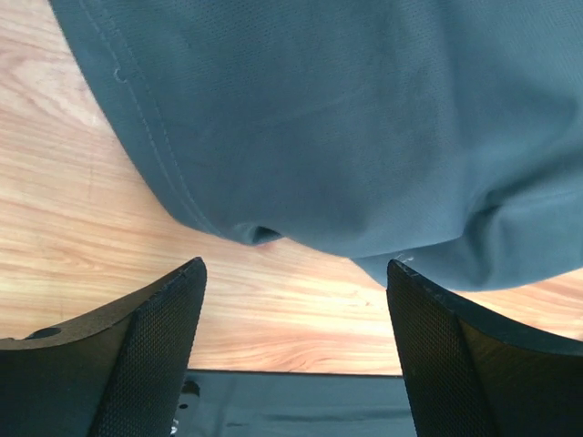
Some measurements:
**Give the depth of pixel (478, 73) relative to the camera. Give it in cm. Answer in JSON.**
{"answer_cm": 16.9}

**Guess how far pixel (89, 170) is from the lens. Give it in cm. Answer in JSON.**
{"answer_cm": 15.3}

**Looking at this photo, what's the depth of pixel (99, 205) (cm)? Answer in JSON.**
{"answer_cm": 16.2}

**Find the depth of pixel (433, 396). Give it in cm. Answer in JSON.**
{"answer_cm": 9.6}

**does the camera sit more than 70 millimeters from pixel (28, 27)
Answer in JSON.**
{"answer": true}

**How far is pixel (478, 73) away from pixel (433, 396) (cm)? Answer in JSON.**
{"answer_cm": 14.8}

